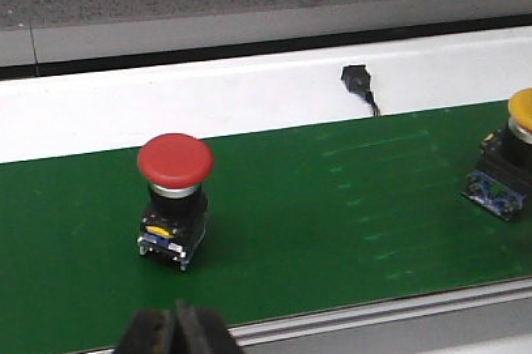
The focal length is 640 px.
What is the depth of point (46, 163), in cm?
42.5
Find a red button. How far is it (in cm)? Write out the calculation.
Position in the image: (174, 161)
Edges: (137, 161), (212, 161)
Size in the image = 212 - 137 = 75 px
Real size ≈ 3.7 cm
Distance from the camera = focal length · real size / size in the image = 640 · 3.7 / 75 = 31.6 cm
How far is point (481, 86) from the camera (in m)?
0.60
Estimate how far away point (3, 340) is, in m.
0.34
